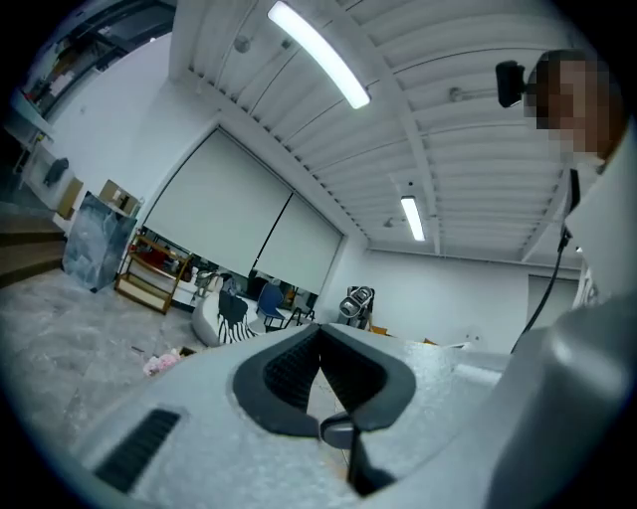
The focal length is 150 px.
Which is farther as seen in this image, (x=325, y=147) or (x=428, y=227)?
(x=428, y=227)

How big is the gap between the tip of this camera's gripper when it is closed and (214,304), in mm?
2115

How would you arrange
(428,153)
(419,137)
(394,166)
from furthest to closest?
(394,166) → (428,153) → (419,137)

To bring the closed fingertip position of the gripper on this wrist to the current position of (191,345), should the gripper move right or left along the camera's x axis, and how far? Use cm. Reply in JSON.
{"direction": "left", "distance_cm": 128.3}

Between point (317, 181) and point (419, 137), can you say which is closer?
point (419, 137)

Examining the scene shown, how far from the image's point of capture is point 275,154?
7.341 feet

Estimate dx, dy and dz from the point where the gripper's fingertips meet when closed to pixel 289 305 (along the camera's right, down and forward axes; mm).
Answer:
(-637, 1134, 2972)

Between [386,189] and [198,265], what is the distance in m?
3.219

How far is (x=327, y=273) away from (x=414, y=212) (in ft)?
7.822

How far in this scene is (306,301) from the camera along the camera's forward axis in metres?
3.372

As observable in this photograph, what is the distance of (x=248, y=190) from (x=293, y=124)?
1.250 metres

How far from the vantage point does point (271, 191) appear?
8.377 ft

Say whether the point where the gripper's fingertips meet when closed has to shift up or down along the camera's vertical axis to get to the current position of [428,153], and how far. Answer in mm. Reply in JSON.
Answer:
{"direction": "up", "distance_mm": 1253}

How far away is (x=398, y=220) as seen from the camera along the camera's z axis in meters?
2.929

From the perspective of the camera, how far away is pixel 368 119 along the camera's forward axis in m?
1.398

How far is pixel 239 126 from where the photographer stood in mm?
1770

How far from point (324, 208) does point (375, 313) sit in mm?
2837

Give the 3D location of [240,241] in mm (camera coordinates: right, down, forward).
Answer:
(-1260, -152, 2268)

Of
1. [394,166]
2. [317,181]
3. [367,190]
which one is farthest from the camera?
[317,181]

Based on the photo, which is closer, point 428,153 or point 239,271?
point 428,153

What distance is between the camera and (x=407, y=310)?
3.059 metres

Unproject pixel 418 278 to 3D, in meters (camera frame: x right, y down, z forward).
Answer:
(2.415, 0.689, 3.217)

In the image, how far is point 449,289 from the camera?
8.718 feet

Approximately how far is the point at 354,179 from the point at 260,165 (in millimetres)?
1681

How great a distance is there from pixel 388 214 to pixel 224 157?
10.446 ft

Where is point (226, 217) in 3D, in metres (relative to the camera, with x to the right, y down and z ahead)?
(-1.422, -0.515, 2.090)

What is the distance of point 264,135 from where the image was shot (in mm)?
2045
